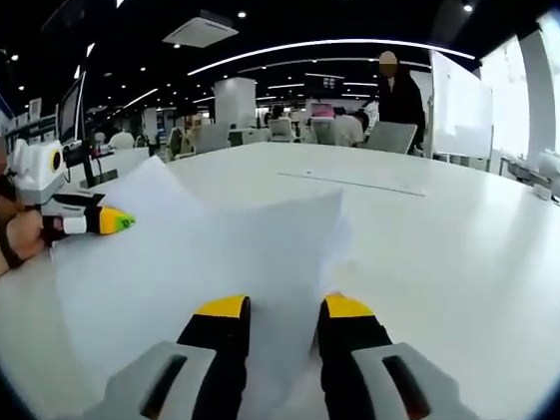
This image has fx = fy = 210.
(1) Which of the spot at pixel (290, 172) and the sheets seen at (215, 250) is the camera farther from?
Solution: The spot at pixel (290, 172)
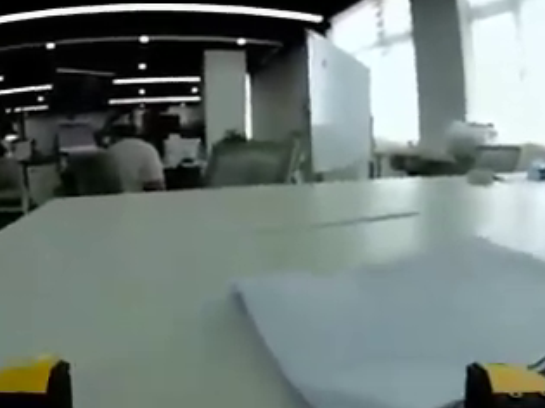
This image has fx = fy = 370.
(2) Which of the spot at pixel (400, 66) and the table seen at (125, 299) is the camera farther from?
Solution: The spot at pixel (400, 66)
